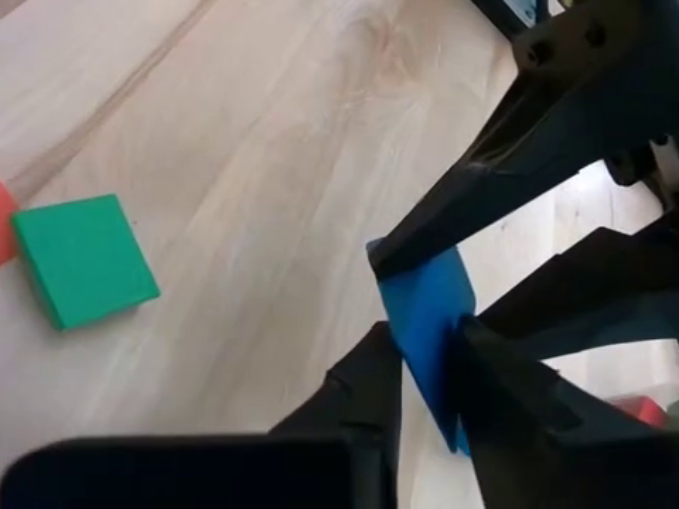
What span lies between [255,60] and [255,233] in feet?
0.33

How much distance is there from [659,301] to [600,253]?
1.14 inches

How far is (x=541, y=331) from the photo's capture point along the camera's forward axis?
4.55 inches

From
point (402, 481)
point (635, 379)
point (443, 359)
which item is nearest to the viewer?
point (443, 359)

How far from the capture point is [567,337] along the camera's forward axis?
115 millimetres

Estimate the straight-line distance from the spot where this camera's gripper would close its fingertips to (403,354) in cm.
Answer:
1.9

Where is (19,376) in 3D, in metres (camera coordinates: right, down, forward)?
(-0.098, 0.038, 0.150)

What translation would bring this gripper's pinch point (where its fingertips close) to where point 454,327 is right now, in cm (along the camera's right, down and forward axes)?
(0.8, -0.1, 0.5)

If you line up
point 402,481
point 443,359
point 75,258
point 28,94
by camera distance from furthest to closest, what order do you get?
point 402,481, point 28,94, point 75,258, point 443,359

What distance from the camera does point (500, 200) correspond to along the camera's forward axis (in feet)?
0.34

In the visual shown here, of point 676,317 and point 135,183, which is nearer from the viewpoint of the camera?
point 676,317

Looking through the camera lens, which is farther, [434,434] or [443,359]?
[434,434]

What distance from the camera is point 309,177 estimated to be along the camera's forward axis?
0.786 feet

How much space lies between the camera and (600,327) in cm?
11.3

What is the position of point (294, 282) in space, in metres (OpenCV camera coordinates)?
(-0.020, 0.013, 0.214)

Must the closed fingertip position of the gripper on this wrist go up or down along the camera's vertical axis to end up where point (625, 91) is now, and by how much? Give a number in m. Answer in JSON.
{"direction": "up", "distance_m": 0.052}

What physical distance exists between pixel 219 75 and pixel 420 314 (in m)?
0.18

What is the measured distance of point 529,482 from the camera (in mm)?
59

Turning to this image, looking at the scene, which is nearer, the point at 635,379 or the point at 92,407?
the point at 92,407

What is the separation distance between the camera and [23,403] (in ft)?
0.49

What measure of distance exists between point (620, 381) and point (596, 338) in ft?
0.92

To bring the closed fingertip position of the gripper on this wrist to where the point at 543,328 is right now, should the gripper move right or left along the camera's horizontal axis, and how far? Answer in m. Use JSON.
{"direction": "right", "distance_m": 0.032}

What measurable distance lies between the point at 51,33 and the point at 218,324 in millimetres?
133

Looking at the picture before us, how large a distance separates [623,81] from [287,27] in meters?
0.22

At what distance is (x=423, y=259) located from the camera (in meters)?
0.11

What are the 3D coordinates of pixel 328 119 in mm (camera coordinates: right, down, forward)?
(-5, -76, 262)

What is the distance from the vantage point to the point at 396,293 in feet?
0.34
